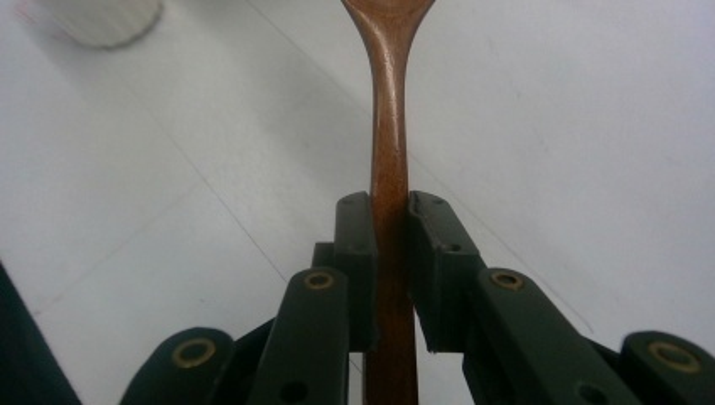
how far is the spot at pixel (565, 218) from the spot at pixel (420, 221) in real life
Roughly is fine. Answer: 5 in
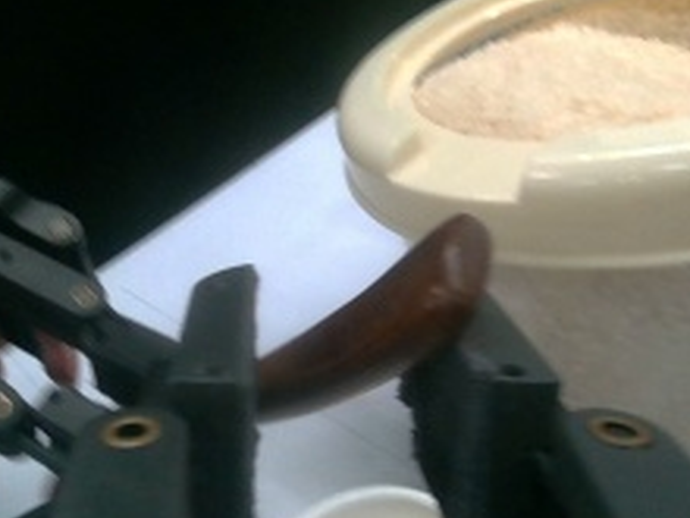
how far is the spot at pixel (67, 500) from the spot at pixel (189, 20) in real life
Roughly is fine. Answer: 51 in
